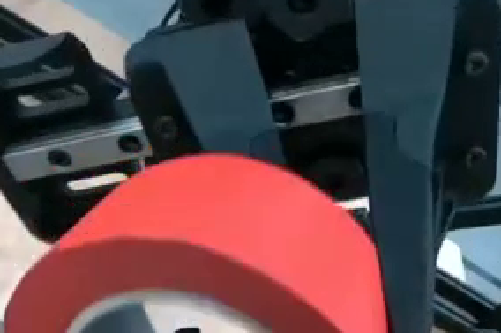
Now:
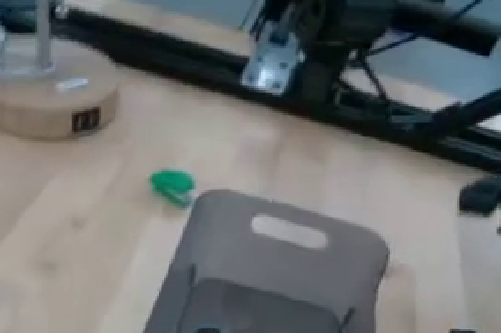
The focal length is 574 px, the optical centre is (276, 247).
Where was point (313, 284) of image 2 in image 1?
out of view
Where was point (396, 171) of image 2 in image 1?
hidden
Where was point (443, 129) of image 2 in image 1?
hidden
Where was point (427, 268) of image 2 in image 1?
out of view
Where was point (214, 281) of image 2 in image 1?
out of view
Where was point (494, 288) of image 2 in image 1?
out of view
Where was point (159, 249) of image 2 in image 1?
out of view
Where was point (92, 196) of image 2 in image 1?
out of view
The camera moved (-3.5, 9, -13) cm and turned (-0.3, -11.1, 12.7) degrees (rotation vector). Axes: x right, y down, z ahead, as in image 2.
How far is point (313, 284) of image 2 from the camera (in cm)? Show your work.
Match in image 1: out of view, so can't triangulate
Depth by eye ≈ 44.2 cm
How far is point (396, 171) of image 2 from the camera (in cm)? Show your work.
Match in image 1: hidden, so can't triangulate
Depth by eye ≈ 62.6 cm
